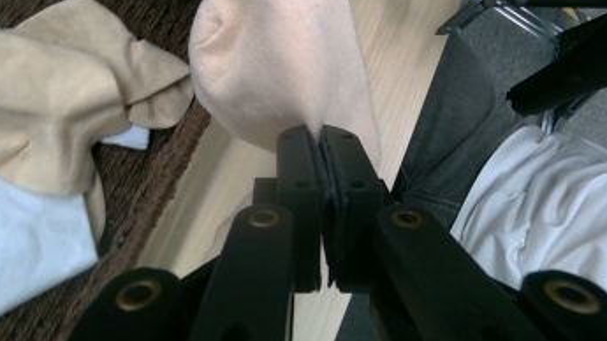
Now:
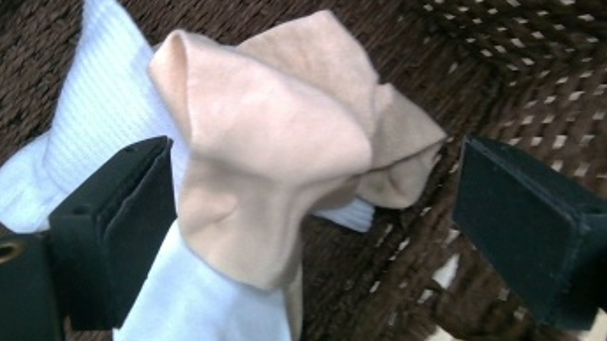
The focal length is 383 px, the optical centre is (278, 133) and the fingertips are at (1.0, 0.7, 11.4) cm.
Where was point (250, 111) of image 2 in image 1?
[14, 70]
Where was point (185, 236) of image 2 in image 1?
out of view
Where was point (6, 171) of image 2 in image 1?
out of view
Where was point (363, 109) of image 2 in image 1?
[118, 60]
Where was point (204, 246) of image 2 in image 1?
[11, 174]
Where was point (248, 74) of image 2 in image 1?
[8, 44]
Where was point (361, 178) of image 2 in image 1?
[131, 109]
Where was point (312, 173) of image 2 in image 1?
[72, 106]
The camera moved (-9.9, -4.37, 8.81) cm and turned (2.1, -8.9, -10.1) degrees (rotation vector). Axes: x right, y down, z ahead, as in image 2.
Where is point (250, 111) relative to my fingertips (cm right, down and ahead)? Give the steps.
Same point in image 1: (14, 70)
Lens distortion: small
Corrected for the turn = (14, 70) rotated by (-2.1, 8.9, 10.1) degrees = (107, 53)
Shift in x = 107 - 250 = -143 px
Pixels from centre = 107 - 278 = -171 px
Depth = (focal length * move right - pixels from centre * move ahead) / shift = (383 * (-9.9) - (-171) * 8.81) / (-143) = (-3791.7 - (-1506.51)) / (-143) = -2285.19 / (-143) = 16.0 cm
Right of the camera = (x - centre x) * depth / focal length = (250 - 278) * 16.0 / 383 = -1.2 cm
Down from the camera = (y - centre y) * depth / focal length = (111 - 133) * 16.0 / 383 = -0.9 cm
Offset = (right, down, depth) - fingertips = (-1.2, -0.9, 16.0) - (1.0, 0.7, 11.4) = (-2.2, -1.6, 4.6) cm
If I closed now, would that point be between the fingertips? no
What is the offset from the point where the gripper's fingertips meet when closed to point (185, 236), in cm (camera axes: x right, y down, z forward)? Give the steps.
Same point in image 1: out of view, so can't triangulate
Depth ~ 17.3 cm
Right of the camera = (x - centre x) * depth / focal length = (185 - 278) * 17.3 / 383 = -4.2 cm
Down from the camera = (y - centre y) * depth / focal length = (236 - 133) * 17.3 / 383 = 4.7 cm
Offset = (right, down, depth) - fingertips = (-4.2, 4.7, 17.3) - (1.0, 0.7, 11.4) = (-5.2, 4.0, 5.9) cm
If I closed now, would that point be between the fingertips? no
